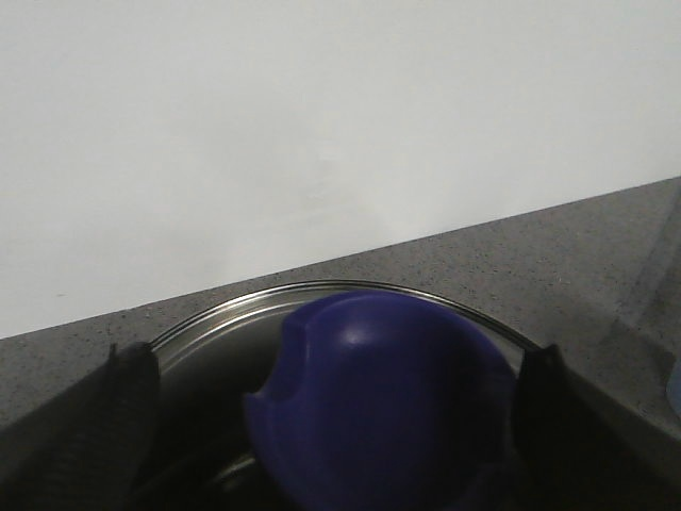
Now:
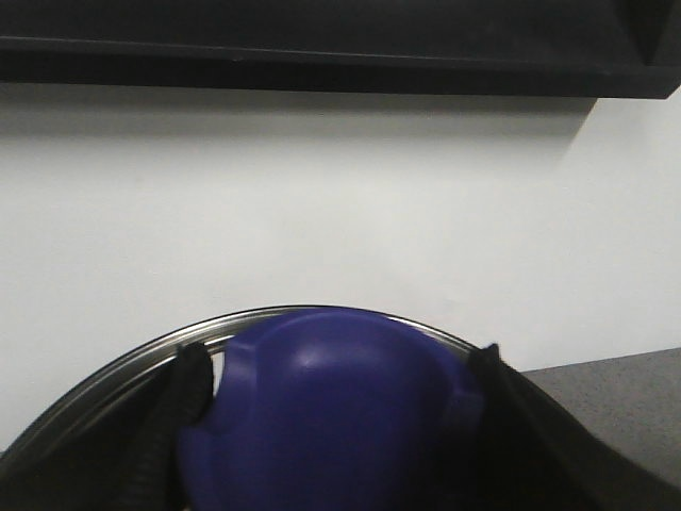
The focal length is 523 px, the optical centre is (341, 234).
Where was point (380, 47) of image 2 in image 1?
out of view
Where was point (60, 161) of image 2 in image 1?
out of view
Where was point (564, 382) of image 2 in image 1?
[463, 245]
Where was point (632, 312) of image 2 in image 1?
[535, 162]
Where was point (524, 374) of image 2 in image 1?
[419, 241]
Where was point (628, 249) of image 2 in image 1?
[530, 85]
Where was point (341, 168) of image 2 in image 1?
out of view
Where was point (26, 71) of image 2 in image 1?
out of view
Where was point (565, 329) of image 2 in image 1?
[462, 186]
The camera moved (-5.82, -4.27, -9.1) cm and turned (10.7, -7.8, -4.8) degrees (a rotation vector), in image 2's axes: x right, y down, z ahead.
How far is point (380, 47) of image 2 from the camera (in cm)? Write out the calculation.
Match in image 1: out of view, so can't triangulate
Estimated depth ~ 31.4 cm
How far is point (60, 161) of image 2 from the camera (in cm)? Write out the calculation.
Match in image 1: out of view, so can't triangulate
Estimated depth ~ 34.0 cm
